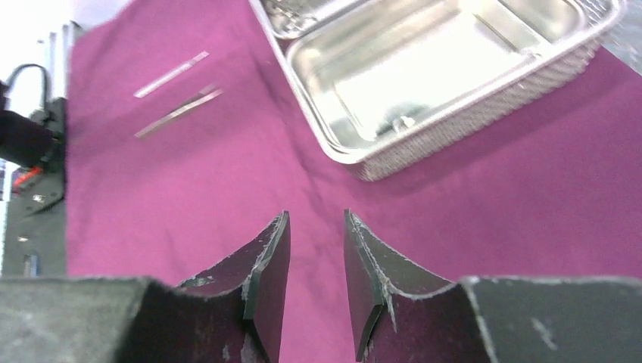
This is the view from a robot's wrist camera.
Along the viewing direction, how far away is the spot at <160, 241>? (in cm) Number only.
35.8
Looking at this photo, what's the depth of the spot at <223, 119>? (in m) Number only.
0.402
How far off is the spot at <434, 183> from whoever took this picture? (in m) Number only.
0.294
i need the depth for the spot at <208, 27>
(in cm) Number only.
48.5
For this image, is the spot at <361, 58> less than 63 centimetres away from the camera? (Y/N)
Y
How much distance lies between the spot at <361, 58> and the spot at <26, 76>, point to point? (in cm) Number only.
61.7
